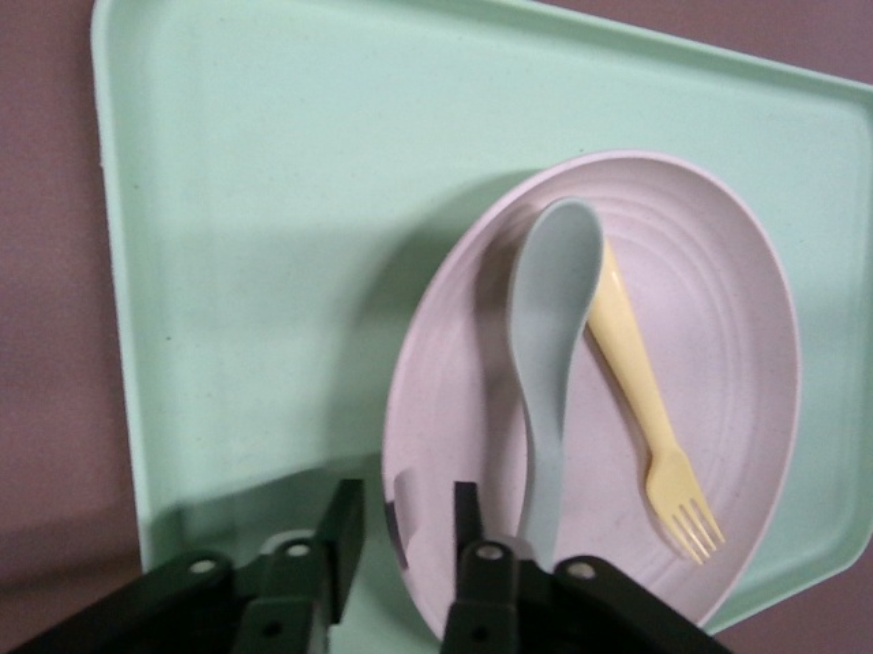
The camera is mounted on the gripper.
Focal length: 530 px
How far must the arm move sideways so the gripper is aligned with the plate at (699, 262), in centimeters? Tell me briefly.
That's 11.5 cm to the right.
Give the along-axis distance from the fingertip plane to the plate. Measure in centimeters. Tell me briefly.
Looks like 5.8 cm.
What left-right and up-down translation of the end effector aligns it with the tray at (304, 150), leaving depth alone, in centimeters? Tell me briefly.
Move 3.0 cm to the left and 11.7 cm up.
